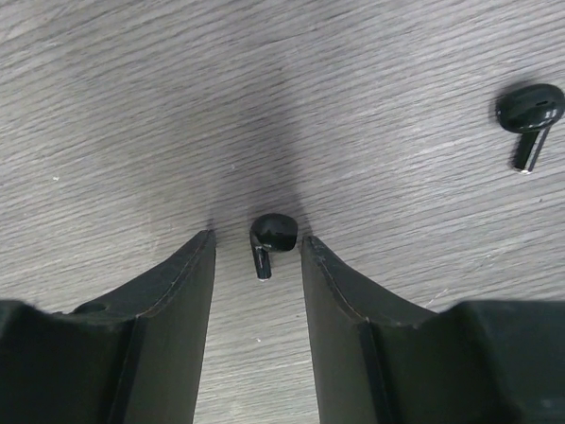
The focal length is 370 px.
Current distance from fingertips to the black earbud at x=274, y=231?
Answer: Approx. 0.4 inches
